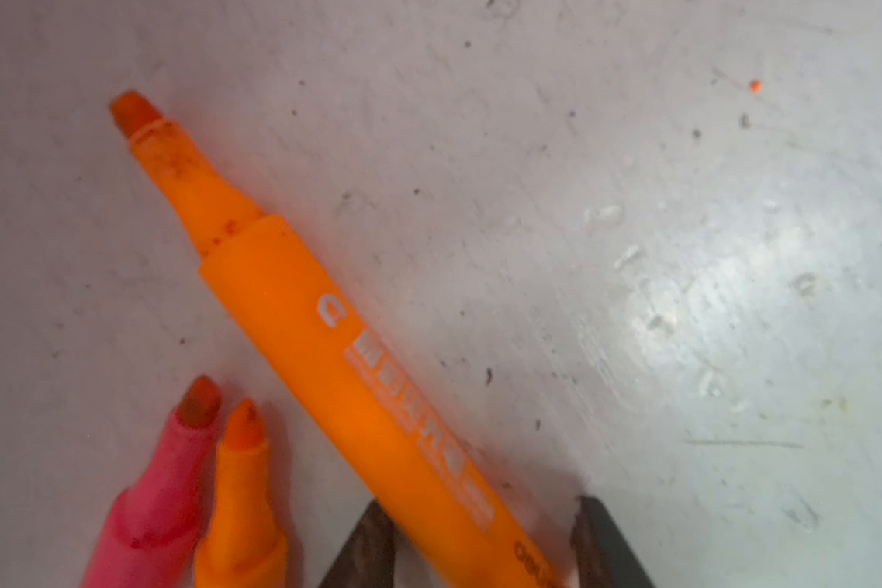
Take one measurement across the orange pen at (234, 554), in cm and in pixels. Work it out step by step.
Real size ≈ 1.5 cm
Edge pixels: (196, 554), (286, 555)
Size in pixels = √((286 - 196)² + (555 - 554)²) = 90 px
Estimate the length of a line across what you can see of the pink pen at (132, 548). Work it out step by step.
Real size ≈ 1.4 cm
Edge pixels: (100, 535), (183, 570)
Size in pixels = √((183 - 100)² + (570 - 535)²) = 90 px
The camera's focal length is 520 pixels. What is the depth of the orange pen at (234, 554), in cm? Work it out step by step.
Distance from the camera = focal length · real size / size in pixels = 520 · 1.5 / 90 = 8.7 cm
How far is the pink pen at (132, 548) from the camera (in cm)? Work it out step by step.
Distance from the camera = focal length · real size / size in pixels = 520 · 1.4 / 90 = 8.1 cm
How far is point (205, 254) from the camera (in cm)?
7.7
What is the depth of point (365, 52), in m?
0.083
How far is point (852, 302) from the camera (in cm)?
8.9
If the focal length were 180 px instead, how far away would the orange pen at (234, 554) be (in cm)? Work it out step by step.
Distance from the camera = focal length · real size / size in pixels = 180 · 1.5 / 90 = 3.0 cm
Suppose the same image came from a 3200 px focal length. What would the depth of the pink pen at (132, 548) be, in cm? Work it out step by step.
Distance from the camera = focal length · real size / size in pixels = 3200 · 1.4 / 90 = 49.8 cm
